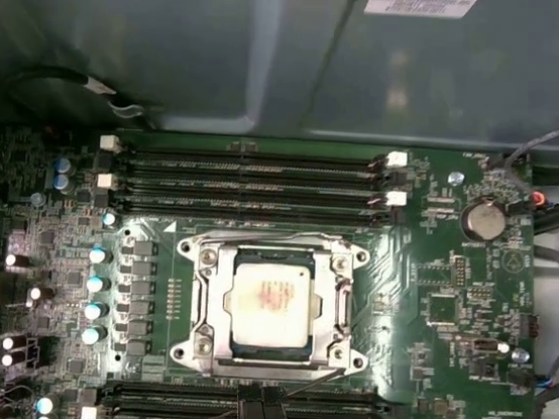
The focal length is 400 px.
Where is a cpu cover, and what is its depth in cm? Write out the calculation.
Pixel: (201, 302)
Edges: (192, 304), (351, 307)
Span in the image = sqrt((351 - 192)**2 + (307 - 304)**2) = 159 px
True span ~ 8.3 cm
Depth = focal length * true span / span in the image = 400 * 8.3 / 159 = 20.9 cm
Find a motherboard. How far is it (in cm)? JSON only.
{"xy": [439, 302], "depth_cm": 21.4}
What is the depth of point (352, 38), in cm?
13.3
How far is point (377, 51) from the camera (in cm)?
13.9
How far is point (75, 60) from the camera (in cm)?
16.1
